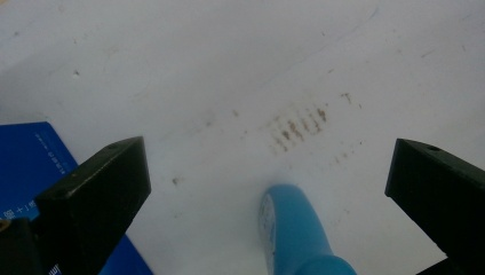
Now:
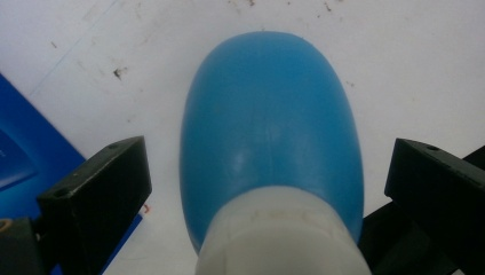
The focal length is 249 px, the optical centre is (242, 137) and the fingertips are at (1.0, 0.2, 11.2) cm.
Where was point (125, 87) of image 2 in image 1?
[178, 192]
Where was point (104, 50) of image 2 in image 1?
[169, 163]
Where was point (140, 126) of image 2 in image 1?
[183, 221]
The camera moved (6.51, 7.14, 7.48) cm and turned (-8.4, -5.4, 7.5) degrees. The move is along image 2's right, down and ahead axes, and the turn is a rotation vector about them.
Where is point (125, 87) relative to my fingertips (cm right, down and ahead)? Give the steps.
In image 1: (178, 192)
Lens distortion: small
Corrected for the turn = (178, 192) rotated by (8.4, 5.4, -7.5) degrees = (209, 160)
Shift in x = 209 − 125 = 84 px
Pixels from centre = 209 − 242 = -33 px
Depth = (focal length × move right − pixels from centre × move ahead) ÷ shift = (249 × 6.51 − (-33) × 7.48) ÷ 84 = (1620.99 − (-246.84)) ÷ 84 = 1867.83 ÷ 84 = 22.2 cm
Right of the camera = (x − centre x) × depth ÷ focal length = (125 − 242) × 22.2 ÷ 249 = -10.4 cm
Down from the camera = (y − centre y) × depth ÷ focal length = (87 − 137) × 22.2 ÷ 249 = -4.5 cm
From the fingertips = (right, down, depth) − fingertips = (-10.4, -4.5, 22.2) − (1.0, 0.2, 11.2) = (-11.4, -4.7, 11.0) cm
Is that point where the fingertips would close? no
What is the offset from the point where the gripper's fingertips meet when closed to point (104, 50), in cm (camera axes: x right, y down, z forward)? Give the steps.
In image 1: (169, 163)
Lens distortion: small
Corrected for the turn = (169, 163) rotated by (8.4, 5.4, -7.5) degrees = (196, 134)
Shift in x = 196 − 104 = 92 px
Pixels from centre = 196 − 242 = -46 px
Depth = (focal length × move right − pixels from centre × move ahead) ÷ shift = (249 × 6.51 − (-46) × 7.48) ÷ 92 = (1620.99 − (-344.08)) ÷ 92 = 1965.07 ÷ 92 = 21.4 cm
Right of the camera = (x − centre x) × depth ÷ focal length = (104 − 242) × 21.4 ÷ 249 = -11.9 cm
Down from the camera = (y − centre y) × depth ÷ focal length = (50 − 137) × 21.4 ÷ 249 = -7.5 cm
From the fingertips = (right, down, depth) − fingertips = (-11.9, -7.5, 21.4) − (1.0, 0.2, 11.2) = (-12.9, -7.7, 10.2) cm
Is that point where the fingertips would close? no
